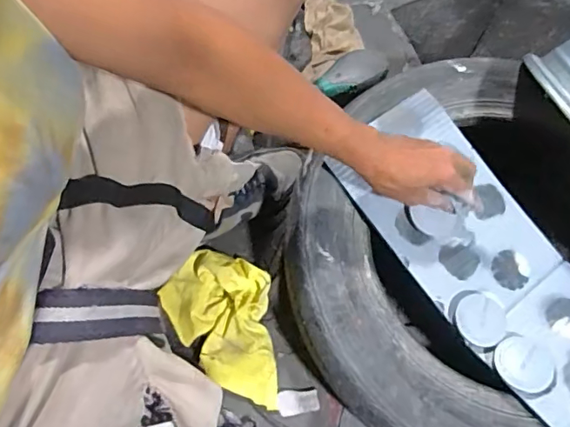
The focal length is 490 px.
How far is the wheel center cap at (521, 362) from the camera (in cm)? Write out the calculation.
Endpoints: (493, 364), (556, 364)
Physical span ≈ 7.0 cm
Apparent span = 556 − 493 = 63 px
Distance from the camera = focal length × physical span / apparent span = 490 × 7.0 / 63 = 54.4 cm
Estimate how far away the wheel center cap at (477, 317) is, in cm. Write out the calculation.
Endpoints: (484, 292), (484, 349)
Physical span ≈ 6.6 cm
Apparent span = 349 − 292 = 57 px
Distance from the camera = focal length × physical span / apparent span = 490 × 6.6 / 57 = 56.7 cm
